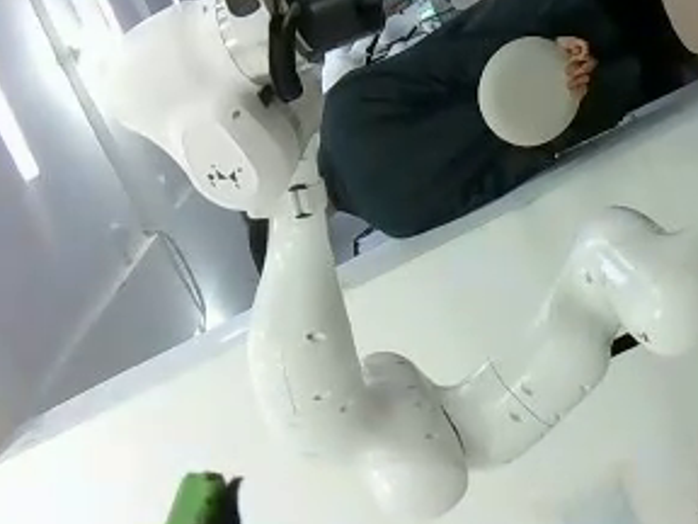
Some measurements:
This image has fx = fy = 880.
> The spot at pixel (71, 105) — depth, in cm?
405.9 cm
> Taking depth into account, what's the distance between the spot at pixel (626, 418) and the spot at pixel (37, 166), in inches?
100.6 in
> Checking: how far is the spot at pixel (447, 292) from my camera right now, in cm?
168.1 cm
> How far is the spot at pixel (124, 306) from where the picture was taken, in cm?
344.9 cm
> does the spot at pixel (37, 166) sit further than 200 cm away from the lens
yes
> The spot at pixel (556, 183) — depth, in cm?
168.5 cm
